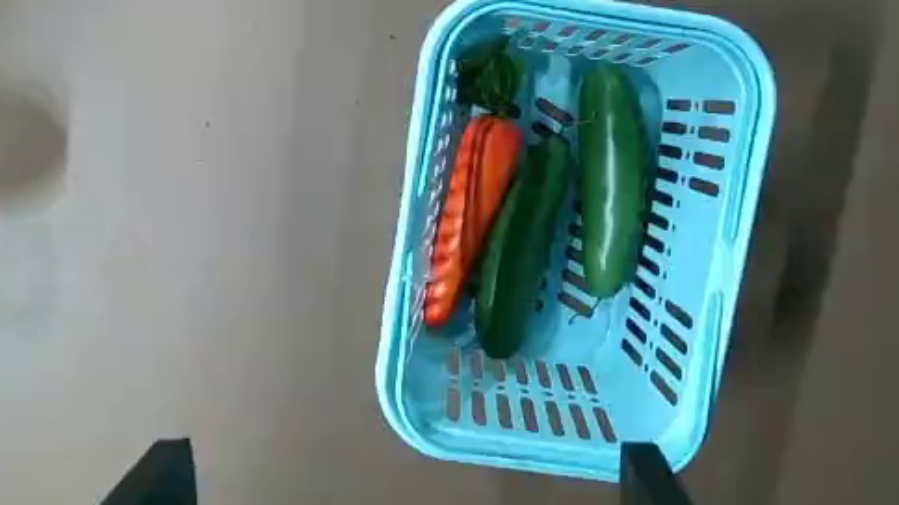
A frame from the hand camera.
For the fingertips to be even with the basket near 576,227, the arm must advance 40 centimetres.
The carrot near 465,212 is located 37 centimetres from the end effector's fingertips.
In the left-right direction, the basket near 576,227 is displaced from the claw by 10 centimetres right.
